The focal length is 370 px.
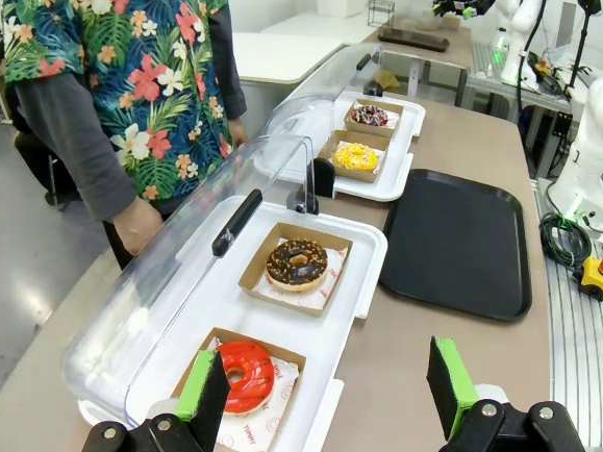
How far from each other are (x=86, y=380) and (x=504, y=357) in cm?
51.3

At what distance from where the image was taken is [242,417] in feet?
1.327

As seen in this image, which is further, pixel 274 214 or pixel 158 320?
pixel 274 214

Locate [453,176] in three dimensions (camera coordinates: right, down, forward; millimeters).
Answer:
(321, -109, 749)

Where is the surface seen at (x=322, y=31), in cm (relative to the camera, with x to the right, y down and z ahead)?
(10.3, -103.5, 182.2)

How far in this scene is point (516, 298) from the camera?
0.526 m

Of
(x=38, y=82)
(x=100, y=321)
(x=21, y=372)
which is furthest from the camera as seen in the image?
(x=21, y=372)

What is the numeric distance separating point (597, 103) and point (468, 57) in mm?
1165

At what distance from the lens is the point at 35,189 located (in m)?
2.217

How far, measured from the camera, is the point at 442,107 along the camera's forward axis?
1.054 meters

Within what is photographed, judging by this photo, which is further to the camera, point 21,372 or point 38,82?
point 21,372

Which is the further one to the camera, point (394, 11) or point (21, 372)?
point (394, 11)

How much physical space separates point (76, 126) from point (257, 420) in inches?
18.05

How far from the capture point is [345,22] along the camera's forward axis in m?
2.025

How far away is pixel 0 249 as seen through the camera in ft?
5.888

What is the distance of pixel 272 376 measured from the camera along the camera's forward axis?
0.422m

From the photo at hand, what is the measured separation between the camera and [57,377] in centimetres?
47.9

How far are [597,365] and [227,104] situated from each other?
952 millimetres

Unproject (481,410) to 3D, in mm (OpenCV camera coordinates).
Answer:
(52, 53, 91)

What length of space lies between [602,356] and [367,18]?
2271 mm

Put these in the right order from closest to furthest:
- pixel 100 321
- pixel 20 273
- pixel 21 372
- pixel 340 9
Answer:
1. pixel 100 321
2. pixel 21 372
3. pixel 20 273
4. pixel 340 9

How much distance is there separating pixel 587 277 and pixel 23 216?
9.266 ft

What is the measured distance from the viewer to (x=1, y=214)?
204.9cm
